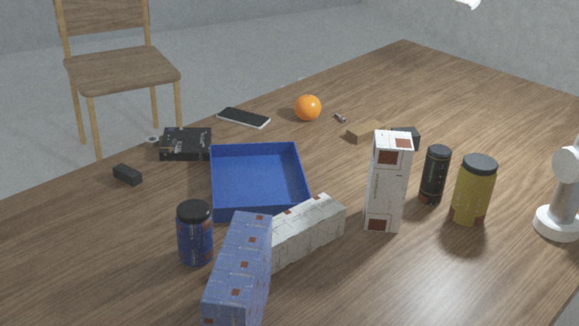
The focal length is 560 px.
> Quick one: depth of the box @ x=185, y=144?
Approximately 1.39 m.
> How far does the camera sit from point x=486, y=187?
Approximately 1.14 m.
> please estimate depth for the can @ x=434, y=174
Approximately 1.22 m.
> So how far away from us is point x=393, y=117 in this picture?
Approximately 1.61 m.
> How far does point x=393, y=117 sit from point x=466, y=163?
Approximately 0.49 m.
> Distance of the box @ x=185, y=144 relative to the can @ x=434, y=174?
Approximately 0.60 m.
